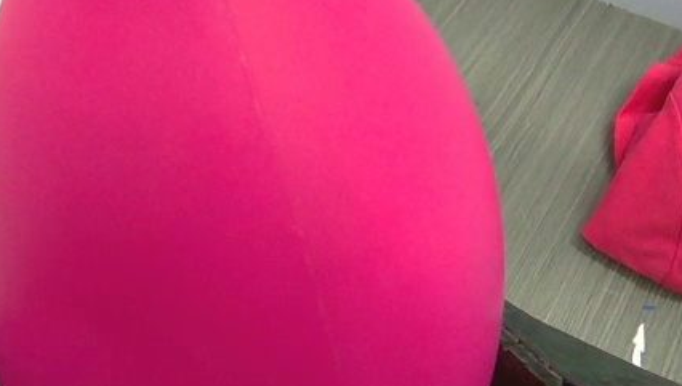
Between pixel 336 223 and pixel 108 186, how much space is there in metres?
0.02

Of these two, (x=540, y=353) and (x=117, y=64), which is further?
(x=540, y=353)

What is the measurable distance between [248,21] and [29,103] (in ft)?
0.08

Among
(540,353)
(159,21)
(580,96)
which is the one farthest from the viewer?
(580,96)

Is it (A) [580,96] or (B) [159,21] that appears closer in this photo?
(B) [159,21]

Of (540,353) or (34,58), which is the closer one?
(34,58)

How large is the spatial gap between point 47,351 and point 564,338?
0.07m

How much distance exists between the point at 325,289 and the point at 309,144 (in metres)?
0.01

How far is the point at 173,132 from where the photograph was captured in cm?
6.4

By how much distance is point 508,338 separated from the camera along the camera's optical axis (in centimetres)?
10.2

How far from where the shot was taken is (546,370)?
3.55 inches

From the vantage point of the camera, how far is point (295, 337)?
0.228 ft

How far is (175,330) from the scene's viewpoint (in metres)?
0.07

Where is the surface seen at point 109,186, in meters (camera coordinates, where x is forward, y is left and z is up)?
(0.066, 0.023, 0.001)

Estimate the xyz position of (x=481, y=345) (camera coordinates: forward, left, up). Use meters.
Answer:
(0.086, -0.017, -0.019)

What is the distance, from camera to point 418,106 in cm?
7.7

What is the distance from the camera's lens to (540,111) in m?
0.53

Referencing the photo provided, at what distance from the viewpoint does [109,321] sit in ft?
0.23

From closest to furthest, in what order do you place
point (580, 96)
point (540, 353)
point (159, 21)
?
point (159, 21)
point (540, 353)
point (580, 96)

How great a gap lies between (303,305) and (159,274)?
0.58 inches

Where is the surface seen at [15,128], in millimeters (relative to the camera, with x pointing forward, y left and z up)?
(68, 34, 7)

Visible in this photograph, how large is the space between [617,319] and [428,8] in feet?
0.98

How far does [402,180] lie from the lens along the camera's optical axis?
0.241 ft
